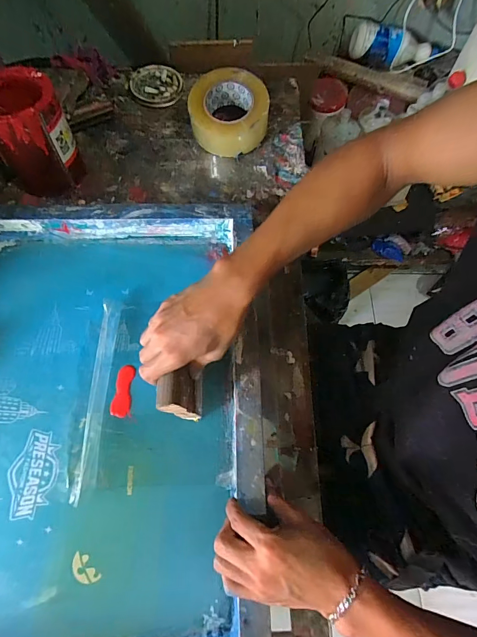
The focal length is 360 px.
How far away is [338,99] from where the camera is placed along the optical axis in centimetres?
86.9

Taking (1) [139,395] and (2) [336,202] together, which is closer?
(2) [336,202]

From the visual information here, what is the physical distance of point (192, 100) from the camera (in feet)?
1.907

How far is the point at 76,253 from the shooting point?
535 millimetres

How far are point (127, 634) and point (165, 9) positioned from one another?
1.205 meters

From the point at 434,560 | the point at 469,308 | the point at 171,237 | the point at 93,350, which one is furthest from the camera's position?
the point at 171,237

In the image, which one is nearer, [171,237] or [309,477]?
[309,477]

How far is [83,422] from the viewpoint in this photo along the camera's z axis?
0.440 m

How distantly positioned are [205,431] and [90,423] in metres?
0.139

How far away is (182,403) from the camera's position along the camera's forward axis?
0.366 metres

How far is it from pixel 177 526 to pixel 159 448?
0.088 meters

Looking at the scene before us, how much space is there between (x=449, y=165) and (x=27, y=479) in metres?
0.538

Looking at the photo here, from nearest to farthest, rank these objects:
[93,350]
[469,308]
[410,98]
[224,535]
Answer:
[469,308] → [224,535] → [93,350] → [410,98]

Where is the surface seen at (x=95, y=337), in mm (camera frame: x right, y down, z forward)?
(-194, 26, 483)

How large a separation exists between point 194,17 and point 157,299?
0.837 meters

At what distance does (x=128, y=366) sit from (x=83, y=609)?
10.13 inches

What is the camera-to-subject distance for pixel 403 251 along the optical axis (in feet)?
3.626

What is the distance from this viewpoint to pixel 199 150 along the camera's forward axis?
63.0cm

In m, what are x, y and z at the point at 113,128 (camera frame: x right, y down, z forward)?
(-0.227, -0.346, 0.650)

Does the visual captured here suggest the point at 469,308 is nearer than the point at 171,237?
Yes

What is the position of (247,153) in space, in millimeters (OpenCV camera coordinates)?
(16, -285, 619)

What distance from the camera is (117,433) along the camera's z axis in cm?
43.7

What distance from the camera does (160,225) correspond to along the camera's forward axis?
20.71 inches
